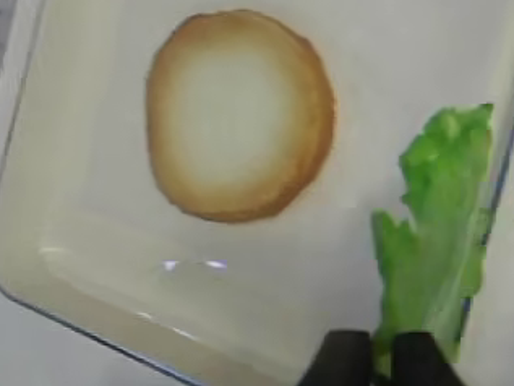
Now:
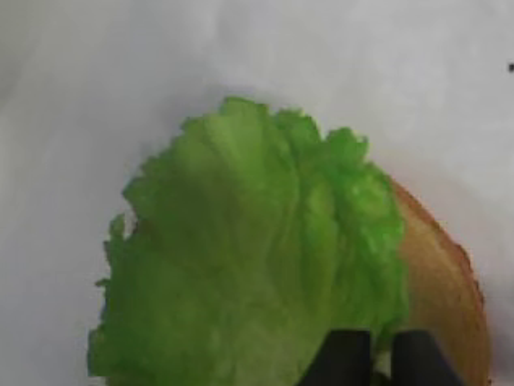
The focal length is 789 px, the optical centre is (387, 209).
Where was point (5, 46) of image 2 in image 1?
[79, 20]
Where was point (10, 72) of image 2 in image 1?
[85, 34]
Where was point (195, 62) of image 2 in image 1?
out of view
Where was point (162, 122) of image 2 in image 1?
[159, 33]
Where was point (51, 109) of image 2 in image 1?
[107, 48]
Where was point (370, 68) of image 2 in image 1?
out of view
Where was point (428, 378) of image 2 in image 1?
on the gripper
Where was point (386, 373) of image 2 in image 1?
on the gripper
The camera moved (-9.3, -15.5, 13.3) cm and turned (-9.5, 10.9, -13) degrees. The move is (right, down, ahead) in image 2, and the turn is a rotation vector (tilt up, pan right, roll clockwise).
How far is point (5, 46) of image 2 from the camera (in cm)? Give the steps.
In image 1: (79, 20)
Lens distortion: small
With the camera's turn undone = (79, 20) rotated by (9.5, -10.9, 13) degrees = (-60, -248)
Shift in y = -248 − 46 = -294 px
Pixels from centre = -248 − 209 = -457 px
Depth = (focal length × move down − pixels from centre × move ahead) ÷ shift = (789 × (-15.5) − (-457) × 13.3) ÷ (-294) = (-12229.5 − (-6078.1)) ÷ (-294) = -6151.4 ÷ (-294) = 20.9 cm
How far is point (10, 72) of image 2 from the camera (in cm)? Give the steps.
In image 1: (85, 34)
Lens distortion: small
With the camera's turn undone = (85, 34) rotated by (9.5, -10.9, 13) degrees = (-55, -229)
Shift in y = -229 − 72 = -301 px
Pixels from centre = -229 − 209 = -438 px
Depth = (focal length × move down − pixels from centre × move ahead) ÷ shift = (789 × (-15.5) − (-438) × 13.3) ÷ (-301) = (-12229.5 − (-5825.4)) ÷ (-301) = -6404.1 ÷ (-301) = 21.3 cm
